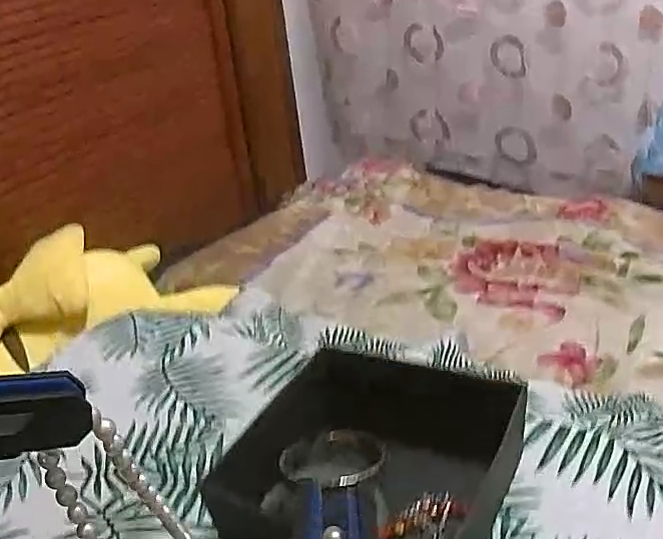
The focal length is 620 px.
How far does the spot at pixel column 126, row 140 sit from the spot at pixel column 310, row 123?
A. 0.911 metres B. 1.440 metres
B
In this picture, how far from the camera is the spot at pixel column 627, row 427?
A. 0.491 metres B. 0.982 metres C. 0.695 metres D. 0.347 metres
C
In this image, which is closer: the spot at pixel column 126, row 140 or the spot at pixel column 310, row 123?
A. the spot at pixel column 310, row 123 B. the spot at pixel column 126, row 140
B
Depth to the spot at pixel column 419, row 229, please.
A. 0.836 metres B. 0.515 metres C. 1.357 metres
C
